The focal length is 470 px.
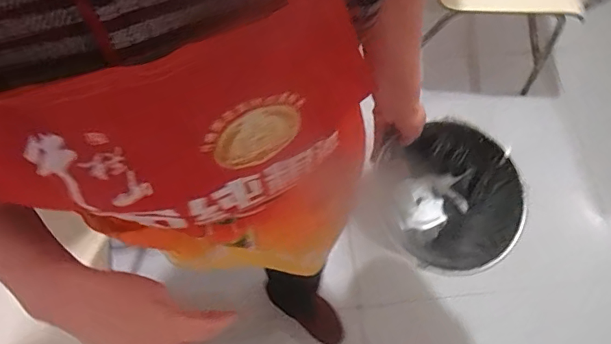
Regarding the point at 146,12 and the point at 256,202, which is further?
the point at 256,202

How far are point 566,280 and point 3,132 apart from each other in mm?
1640

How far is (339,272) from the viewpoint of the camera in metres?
1.388

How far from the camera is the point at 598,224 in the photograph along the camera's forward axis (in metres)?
1.519

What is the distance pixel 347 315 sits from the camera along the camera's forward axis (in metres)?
1.339

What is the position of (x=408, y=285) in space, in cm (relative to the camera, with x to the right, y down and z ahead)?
(31.1, 34.5, 143.3)

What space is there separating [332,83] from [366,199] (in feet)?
1.950

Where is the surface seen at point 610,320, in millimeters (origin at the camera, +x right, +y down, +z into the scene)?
(932, 454, 1438)

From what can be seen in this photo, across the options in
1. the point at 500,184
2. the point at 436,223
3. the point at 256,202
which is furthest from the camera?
the point at 436,223

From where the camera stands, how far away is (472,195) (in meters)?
0.894

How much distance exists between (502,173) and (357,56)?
1.813ft

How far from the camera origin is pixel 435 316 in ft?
4.565

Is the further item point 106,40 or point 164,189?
point 164,189

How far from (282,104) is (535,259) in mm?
1502

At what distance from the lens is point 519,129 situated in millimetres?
1660

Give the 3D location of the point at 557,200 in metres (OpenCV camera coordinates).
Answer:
(0.849, 0.097, 1.583)

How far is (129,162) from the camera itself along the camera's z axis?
31.5 cm

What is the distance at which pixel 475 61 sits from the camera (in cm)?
164.1

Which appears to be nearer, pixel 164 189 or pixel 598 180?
pixel 164 189

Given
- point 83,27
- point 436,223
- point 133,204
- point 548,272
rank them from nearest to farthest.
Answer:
point 83,27
point 133,204
point 436,223
point 548,272

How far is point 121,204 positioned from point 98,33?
0.462 ft

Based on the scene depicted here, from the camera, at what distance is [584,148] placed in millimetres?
1581

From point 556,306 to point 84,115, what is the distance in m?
1.594
